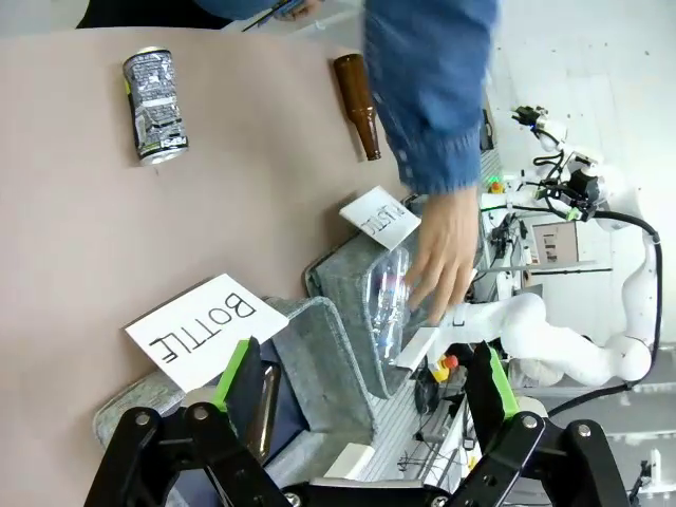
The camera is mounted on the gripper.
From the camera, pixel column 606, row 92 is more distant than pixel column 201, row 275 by 75.2in.
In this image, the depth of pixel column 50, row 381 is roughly 10.4in.
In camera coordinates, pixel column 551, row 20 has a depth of 91.4in.
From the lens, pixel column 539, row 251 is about 109.5in away.
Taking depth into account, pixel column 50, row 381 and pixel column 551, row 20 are 141.5in apart.
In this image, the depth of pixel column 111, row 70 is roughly 13.4in.
